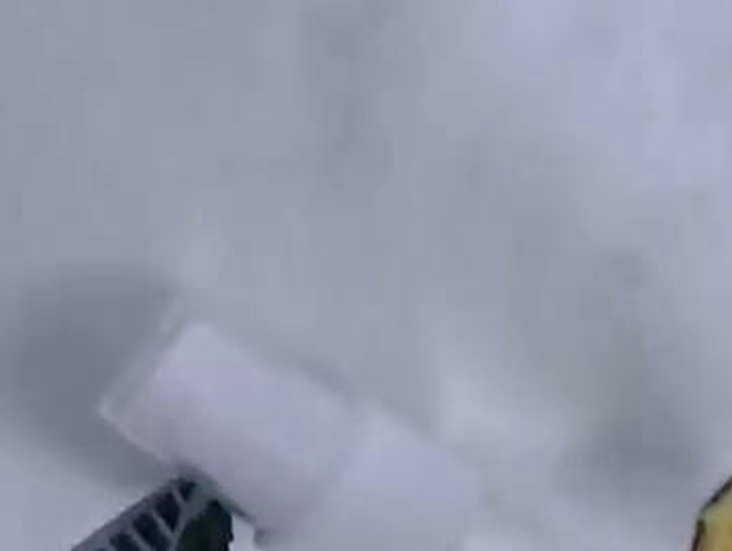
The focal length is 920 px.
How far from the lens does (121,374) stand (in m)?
0.122

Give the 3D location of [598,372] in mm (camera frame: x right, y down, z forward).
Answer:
(33, 14, 133)

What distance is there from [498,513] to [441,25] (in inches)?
2.75

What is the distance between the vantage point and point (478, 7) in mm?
116

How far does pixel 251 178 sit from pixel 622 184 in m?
0.049

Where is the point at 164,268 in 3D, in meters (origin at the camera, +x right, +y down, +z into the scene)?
(-0.026, -0.001, 0.119)

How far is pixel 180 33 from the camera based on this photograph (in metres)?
0.111

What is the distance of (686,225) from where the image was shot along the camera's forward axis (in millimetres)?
129

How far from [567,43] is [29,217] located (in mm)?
71

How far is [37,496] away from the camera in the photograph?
0.125 m

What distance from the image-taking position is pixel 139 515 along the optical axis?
0.357ft

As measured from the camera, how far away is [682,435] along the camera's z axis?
138 millimetres

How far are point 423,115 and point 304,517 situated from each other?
5.9 cm

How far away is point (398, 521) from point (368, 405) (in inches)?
0.76

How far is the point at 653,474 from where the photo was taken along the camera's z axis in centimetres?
13.9

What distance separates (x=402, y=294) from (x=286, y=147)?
0.083 feet

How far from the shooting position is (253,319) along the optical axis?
0.123 m

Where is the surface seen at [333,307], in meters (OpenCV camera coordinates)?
(-0.004, 0.004, 0.124)
